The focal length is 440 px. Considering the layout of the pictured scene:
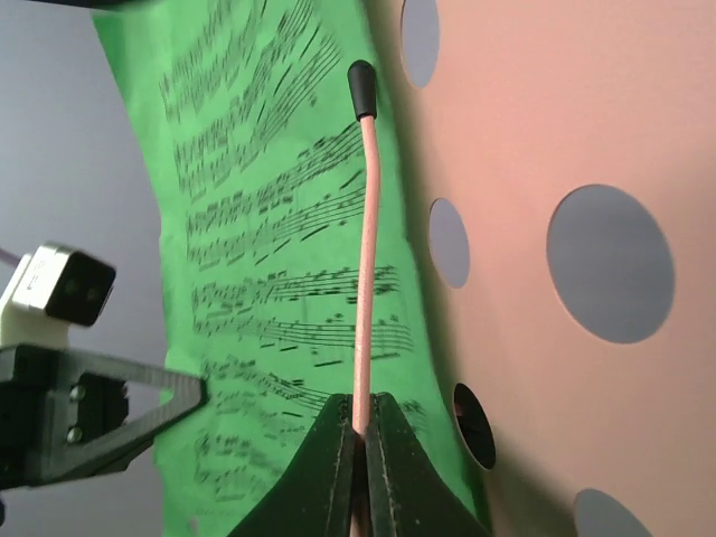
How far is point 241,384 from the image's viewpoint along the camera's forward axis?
0.653 ft

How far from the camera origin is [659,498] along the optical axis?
2.38 inches

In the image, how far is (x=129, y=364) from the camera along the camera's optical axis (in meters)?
0.233

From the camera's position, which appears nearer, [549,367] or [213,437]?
[549,367]

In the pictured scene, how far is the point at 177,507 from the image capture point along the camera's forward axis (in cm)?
23.2

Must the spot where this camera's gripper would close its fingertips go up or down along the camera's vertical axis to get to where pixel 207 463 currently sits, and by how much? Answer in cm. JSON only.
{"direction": "down", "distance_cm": 6.8}

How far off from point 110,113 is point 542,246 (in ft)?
2.403

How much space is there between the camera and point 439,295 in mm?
104

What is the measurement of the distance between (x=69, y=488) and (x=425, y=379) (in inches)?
28.33

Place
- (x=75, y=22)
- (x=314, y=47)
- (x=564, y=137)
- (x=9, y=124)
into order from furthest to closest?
(x=75, y=22)
(x=9, y=124)
(x=314, y=47)
(x=564, y=137)

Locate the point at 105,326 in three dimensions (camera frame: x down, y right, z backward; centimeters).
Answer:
(8.8, -37.2, -64.0)

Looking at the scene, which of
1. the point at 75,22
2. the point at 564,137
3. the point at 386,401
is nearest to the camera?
the point at 564,137

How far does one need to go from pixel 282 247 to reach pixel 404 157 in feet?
0.220

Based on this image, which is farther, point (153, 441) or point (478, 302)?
point (153, 441)

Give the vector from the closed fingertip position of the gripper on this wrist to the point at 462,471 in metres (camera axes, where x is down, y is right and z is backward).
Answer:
(0.017, 0.025, -0.010)

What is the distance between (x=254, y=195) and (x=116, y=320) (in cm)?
58.8

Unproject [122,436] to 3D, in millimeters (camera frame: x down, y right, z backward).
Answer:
(86, -119, -219)

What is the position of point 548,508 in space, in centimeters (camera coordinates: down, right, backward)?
(4.5, 3.5, -8.0)

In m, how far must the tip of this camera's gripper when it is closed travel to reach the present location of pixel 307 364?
0.058

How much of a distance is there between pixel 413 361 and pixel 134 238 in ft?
2.164

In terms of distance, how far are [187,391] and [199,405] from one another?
0.010m

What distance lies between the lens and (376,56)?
0.347 feet

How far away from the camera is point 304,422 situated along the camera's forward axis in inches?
6.23

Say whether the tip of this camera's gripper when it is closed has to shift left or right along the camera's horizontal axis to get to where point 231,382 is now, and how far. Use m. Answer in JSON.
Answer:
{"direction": "left", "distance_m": 0.061}

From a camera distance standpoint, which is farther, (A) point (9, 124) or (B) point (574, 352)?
(A) point (9, 124)

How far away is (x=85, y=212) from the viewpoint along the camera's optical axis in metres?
0.625

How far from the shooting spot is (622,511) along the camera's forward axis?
6.6cm
